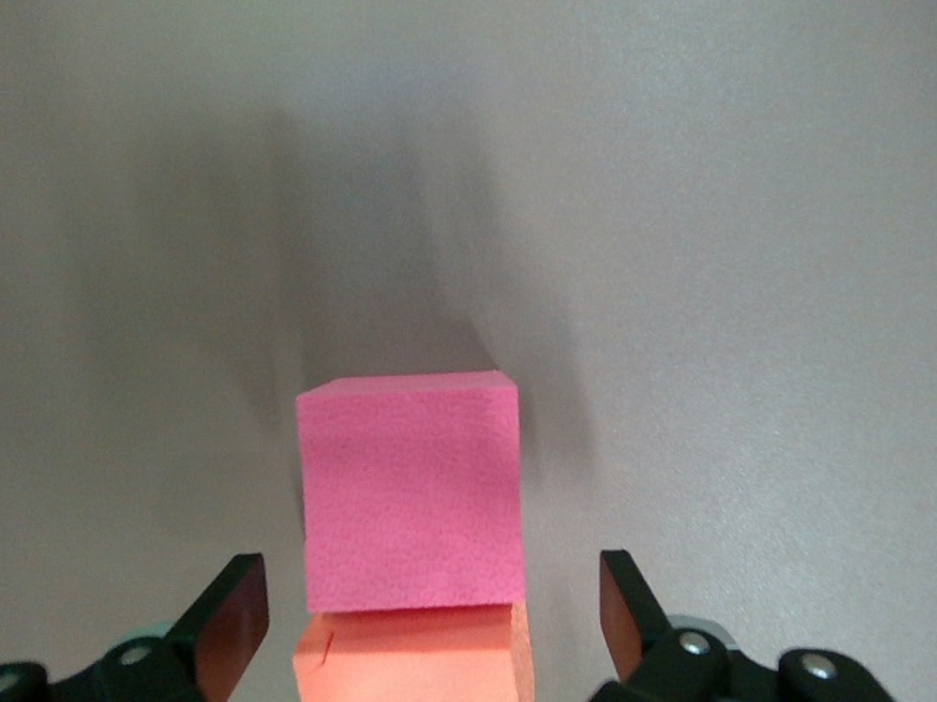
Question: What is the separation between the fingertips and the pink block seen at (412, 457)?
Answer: about 3.4 centimeters

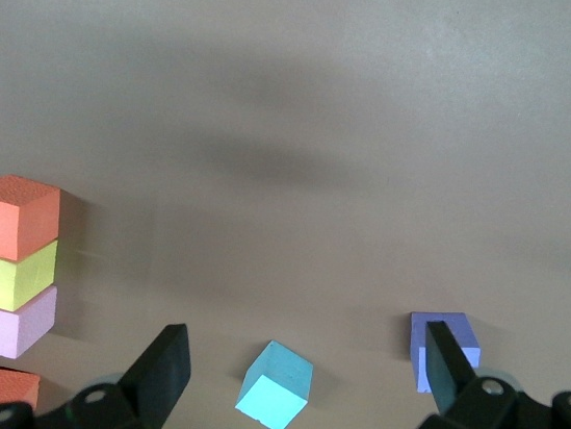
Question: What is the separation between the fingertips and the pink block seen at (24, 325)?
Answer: about 44.6 centimeters

